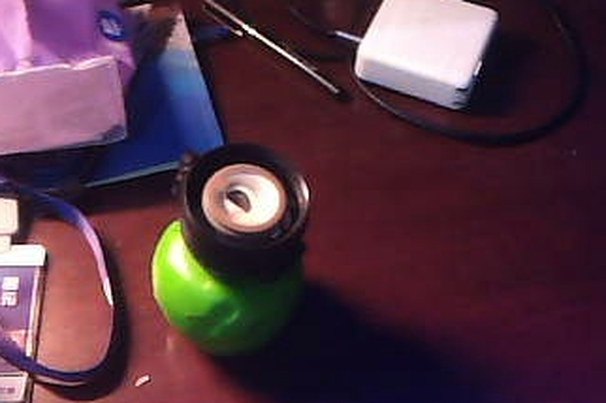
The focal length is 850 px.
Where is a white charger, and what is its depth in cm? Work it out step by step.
Position in the image: (424, 42)
Endpoints: (369, 25), (480, 61)
Apparent size = √((480 - 369)² + (61 - 25)²) = 117 px
Physical size ≈ 7.9 cm
Depth = focal length × physical size / apparent size = 850 × 7.9 / 117 = 57.4 cm
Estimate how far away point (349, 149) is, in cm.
56.7
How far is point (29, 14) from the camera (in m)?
0.510
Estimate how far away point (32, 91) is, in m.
0.502
